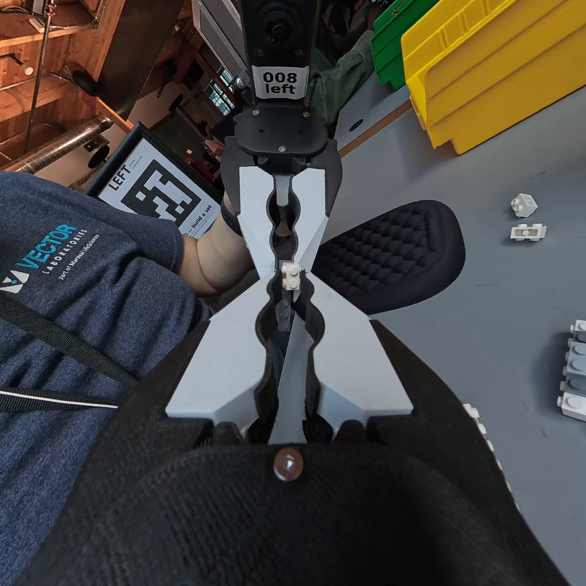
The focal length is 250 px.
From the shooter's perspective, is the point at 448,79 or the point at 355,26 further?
the point at 355,26

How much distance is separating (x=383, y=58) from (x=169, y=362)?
2.105 feet

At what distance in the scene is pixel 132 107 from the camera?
15.456ft

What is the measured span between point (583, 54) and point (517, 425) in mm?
305

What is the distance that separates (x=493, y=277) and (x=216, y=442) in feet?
0.697

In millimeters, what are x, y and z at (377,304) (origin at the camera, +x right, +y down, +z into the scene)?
(77, 10, 226)

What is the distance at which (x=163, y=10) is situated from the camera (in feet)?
11.856

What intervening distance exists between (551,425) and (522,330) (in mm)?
53

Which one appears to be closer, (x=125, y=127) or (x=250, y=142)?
(x=250, y=142)

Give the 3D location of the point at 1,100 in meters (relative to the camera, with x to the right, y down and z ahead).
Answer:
(-4.240, -2.795, 3.571)

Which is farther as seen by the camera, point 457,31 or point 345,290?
point 457,31

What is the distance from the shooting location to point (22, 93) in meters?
3.800

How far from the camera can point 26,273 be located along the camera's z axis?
0.219 meters

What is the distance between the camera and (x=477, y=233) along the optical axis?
0.690 feet

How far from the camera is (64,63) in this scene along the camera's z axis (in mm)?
4214

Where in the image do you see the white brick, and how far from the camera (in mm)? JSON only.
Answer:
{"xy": [291, 276], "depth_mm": 147}

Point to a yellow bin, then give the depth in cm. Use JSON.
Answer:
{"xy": [494, 70], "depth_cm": 21.7}

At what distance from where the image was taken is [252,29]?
0.460ft

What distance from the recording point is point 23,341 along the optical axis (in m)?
0.201
